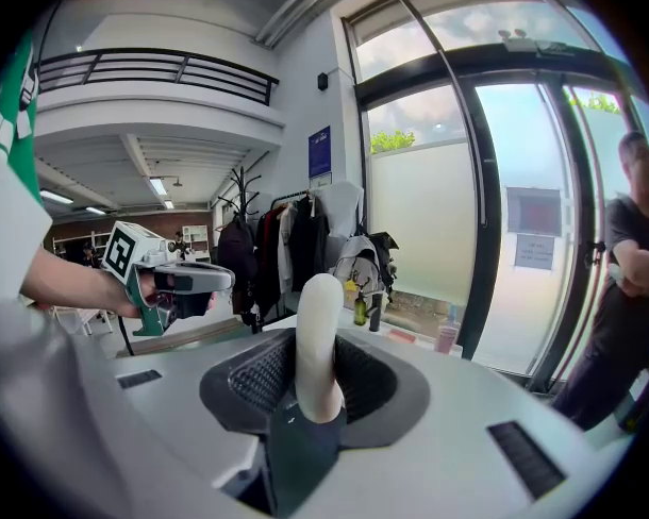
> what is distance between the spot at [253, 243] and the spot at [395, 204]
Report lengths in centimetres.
121.4 centimetres.
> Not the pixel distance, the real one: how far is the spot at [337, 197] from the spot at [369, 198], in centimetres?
47.0 centimetres.
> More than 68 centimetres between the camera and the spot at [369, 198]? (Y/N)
Y.
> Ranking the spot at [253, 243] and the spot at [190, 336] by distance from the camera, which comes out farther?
The spot at [190, 336].
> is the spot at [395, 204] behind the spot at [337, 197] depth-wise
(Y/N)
Y.
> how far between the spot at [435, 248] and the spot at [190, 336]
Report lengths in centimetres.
303.8 centimetres.
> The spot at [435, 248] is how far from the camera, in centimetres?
111.2 centimetres.
